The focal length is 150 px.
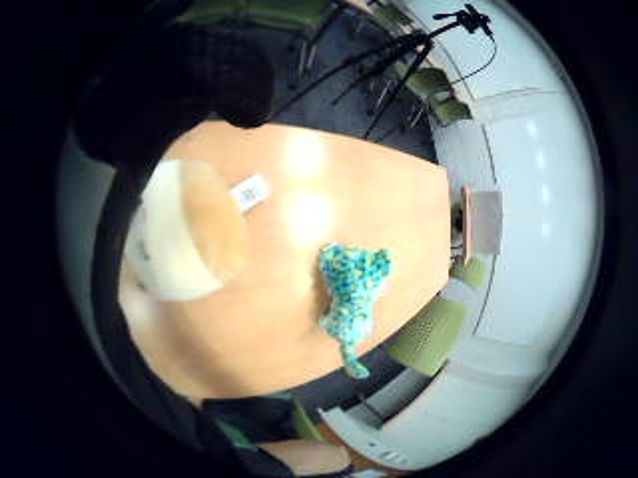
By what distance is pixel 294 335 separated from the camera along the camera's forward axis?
0.614 ft

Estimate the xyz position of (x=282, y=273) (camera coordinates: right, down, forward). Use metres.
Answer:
(-0.051, 0.053, 0.175)

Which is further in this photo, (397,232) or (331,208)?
(397,232)

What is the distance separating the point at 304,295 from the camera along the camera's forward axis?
19.2cm

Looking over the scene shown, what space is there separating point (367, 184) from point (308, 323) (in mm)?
235

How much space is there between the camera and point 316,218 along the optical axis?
0.193m

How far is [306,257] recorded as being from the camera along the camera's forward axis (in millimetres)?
189

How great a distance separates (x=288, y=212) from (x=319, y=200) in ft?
0.149

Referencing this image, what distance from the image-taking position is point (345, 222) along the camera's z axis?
21.6 cm

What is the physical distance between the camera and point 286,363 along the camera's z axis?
0.599ft

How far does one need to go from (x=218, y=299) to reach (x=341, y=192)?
210 mm

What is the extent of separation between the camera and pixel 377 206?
24.7 centimetres

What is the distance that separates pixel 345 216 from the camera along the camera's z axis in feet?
0.707

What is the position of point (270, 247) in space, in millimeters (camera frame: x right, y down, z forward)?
(-62, 21, 167)

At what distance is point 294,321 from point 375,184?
25.0 cm

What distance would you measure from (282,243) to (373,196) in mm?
166

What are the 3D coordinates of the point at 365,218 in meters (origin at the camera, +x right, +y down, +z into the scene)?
(0.067, -0.019, 0.235)

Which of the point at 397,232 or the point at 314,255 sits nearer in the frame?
the point at 314,255

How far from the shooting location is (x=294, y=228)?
0.179 meters

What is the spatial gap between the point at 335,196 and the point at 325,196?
0.052ft
